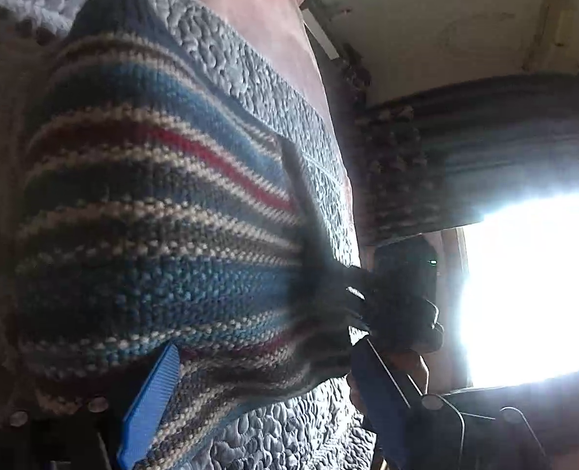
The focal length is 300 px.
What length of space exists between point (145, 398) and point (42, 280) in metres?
0.060

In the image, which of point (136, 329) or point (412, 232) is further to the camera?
point (412, 232)

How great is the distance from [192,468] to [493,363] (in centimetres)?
272.5

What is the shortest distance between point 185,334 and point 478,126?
2.625 metres

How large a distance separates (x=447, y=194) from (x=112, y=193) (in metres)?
2.392

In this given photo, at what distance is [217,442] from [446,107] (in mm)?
2665

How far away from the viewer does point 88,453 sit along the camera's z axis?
46mm

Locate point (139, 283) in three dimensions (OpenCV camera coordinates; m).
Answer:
(-0.053, 0.017, 0.094)

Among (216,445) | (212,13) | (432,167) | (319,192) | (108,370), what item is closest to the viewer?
(108,370)

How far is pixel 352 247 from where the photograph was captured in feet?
2.287

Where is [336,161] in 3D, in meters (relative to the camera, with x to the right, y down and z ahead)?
(0.115, -0.179, 0.707)

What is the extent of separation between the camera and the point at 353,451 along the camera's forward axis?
463mm

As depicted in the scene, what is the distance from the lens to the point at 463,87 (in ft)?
6.619

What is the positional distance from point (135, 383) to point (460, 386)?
9.102 ft

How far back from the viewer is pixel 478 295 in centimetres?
207.1

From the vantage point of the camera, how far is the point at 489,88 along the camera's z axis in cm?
190.7

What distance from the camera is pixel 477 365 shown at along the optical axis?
201.7 centimetres

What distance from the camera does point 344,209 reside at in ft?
2.237

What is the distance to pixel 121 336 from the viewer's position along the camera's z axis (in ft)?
0.288

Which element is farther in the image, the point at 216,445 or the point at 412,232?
the point at 412,232

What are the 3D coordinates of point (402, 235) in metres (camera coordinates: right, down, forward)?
(0.880, -0.007, 2.215)

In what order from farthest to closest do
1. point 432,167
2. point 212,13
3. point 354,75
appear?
point 432,167 → point 354,75 → point 212,13

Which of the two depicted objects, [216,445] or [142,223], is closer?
[142,223]
